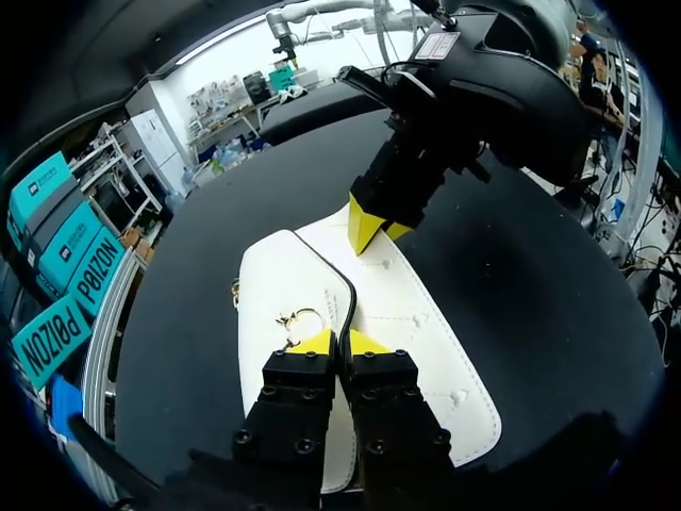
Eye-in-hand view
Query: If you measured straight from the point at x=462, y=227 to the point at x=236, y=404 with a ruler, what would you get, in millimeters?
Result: 267 mm
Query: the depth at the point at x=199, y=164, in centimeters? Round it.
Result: 348 cm
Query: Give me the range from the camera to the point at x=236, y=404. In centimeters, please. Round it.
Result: 15 cm
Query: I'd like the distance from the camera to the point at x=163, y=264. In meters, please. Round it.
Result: 0.36 m
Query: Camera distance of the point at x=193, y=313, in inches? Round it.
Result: 9 in
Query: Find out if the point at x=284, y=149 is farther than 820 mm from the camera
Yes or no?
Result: no
